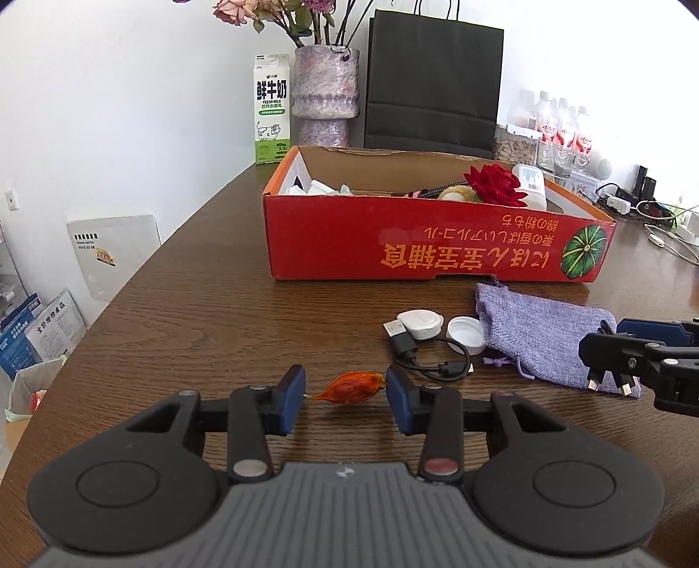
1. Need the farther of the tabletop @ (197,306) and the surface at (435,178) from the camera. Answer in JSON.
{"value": "surface at (435,178)"}
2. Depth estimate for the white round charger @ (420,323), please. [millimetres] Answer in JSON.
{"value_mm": 205}
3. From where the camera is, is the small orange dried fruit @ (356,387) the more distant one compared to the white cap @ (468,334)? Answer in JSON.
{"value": false}
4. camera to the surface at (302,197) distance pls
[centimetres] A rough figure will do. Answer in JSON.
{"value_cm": 22}
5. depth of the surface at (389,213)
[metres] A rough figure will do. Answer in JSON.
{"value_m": 0.23}
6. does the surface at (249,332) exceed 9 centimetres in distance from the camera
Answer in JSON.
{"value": true}
